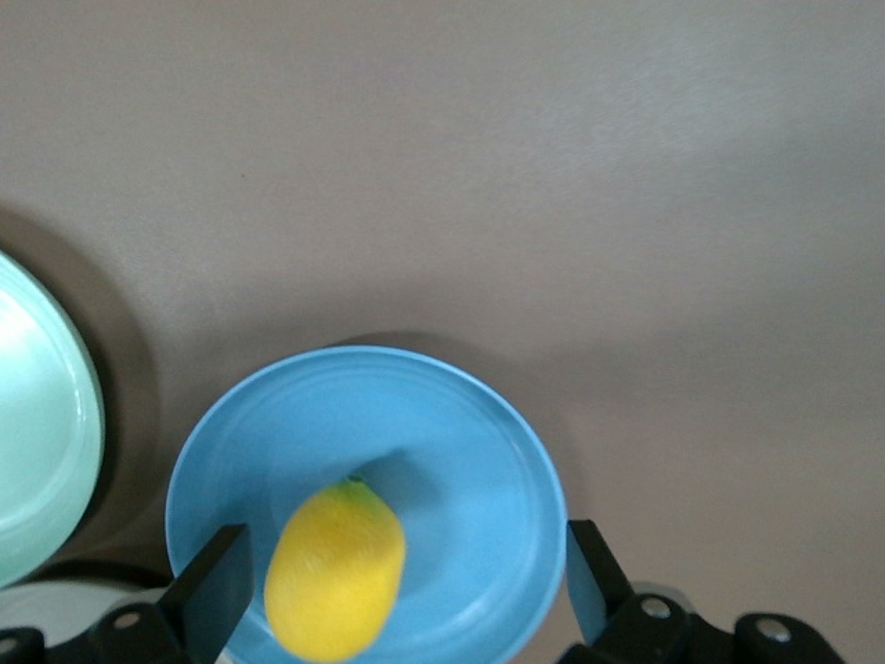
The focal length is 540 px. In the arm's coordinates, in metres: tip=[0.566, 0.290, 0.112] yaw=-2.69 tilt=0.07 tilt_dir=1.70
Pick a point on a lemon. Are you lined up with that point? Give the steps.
Lemon: pixel (339, 554)
Going straight down, the gripper lands at: (427, 412)
Gap right in the image ≈ -0.036 m
Gap up in the image ≈ -0.046 m
Image right, in the arm's axes = (cos(yaw), sin(yaw)) = (cos(-2.69), sin(-2.69)) = (-0.900, -0.436)
Image up, in the arm's axes = (-sin(yaw), cos(yaw)) = (0.436, -0.900)
Move = gap right × image right + gap up × image up = -0.036 × (-0.900, -0.436) + (-0.046) × (0.436, -0.900) = (0.012, 0.057) m
New position = tip + move = (0.566, 0.290) + (0.012, 0.057) = (0.578, 0.347) m
Distance to move = √(0.012² + 0.057²) = 0.058 m
Lined up (within 0.02 m)? 0.058 ≥ 0.02, so no
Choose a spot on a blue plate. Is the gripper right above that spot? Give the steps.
Blue plate: pixel (465, 473)
Going straight down, the gripper lands at: (427, 412)
Gap right in the image ≈ 0.019 m
Gap up in the image ≈ -0.034 m
Image right, in the arm's axes = (cos(yaw), sin(yaw)) = (cos(-2.69), sin(-2.69)) = (-0.900, -0.436)
Image up, in the arm's axes = (-sin(yaw), cos(yaw)) = (0.436, -0.900)
Move = gap right × image right + gap up × image up = 0.019 × (-0.900, -0.436) + (-0.034) × (0.436, -0.900) = (-0.032, 0.022) m
New position = tip + move = (0.566, 0.290) + (-0.032, 0.022) = (0.534, 0.312) m
Distance to move = √((-0.032)² + 0.022²) = 0.039 m
Lined up (within 0.02 m)? 0.039 ≥ 0.02, so no
